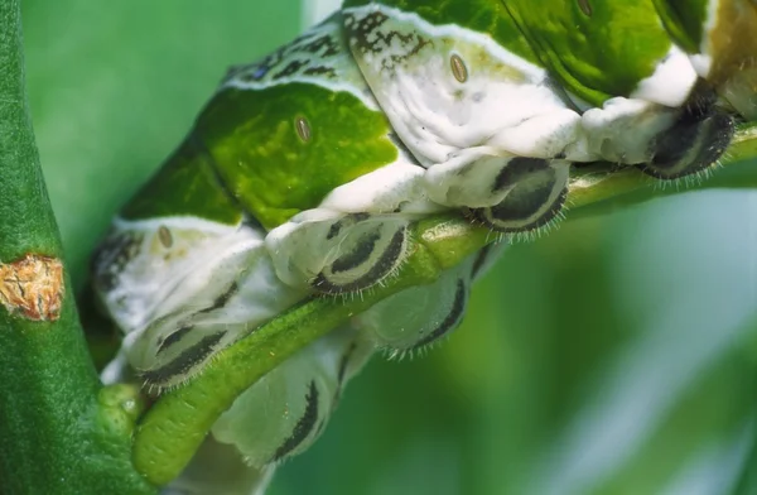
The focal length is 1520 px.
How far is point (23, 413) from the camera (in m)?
0.062
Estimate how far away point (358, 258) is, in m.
0.063
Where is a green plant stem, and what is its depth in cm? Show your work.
Position in the image: (326, 313)
Edges: (139, 429), (750, 126)
Size in the image = sqrt((750 - 139)^2 + (429 - 126)^2) = 682 px
Actual size: about 2.7 cm
Depth = focal length * actual size / size in the image = 1520 * 2.7 / 682 = 6.0 cm
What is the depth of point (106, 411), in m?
0.062
